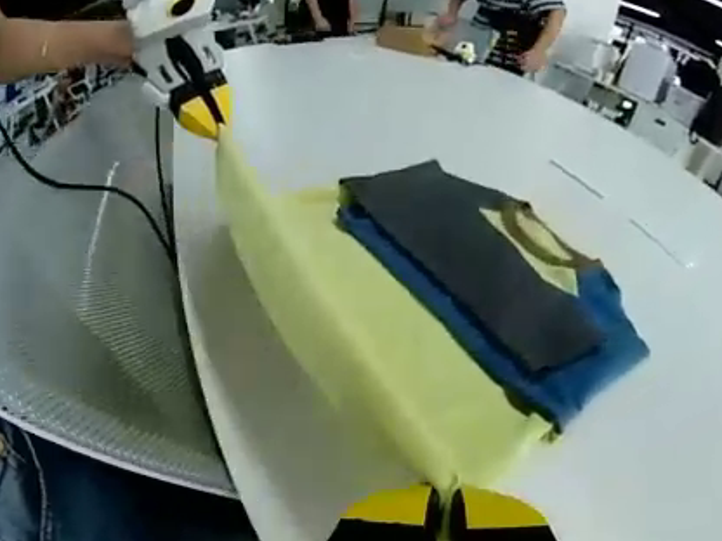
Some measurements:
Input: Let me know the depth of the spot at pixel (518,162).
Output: 53.8 centimeters
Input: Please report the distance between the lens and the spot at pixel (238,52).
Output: 136.0 centimeters
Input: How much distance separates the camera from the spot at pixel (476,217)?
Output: 38.7 centimeters
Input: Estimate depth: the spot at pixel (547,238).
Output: 37.0 centimeters
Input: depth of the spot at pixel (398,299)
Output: 30.3 centimeters
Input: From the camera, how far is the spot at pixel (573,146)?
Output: 63.9 centimeters
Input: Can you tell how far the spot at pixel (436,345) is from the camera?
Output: 26.7 centimeters
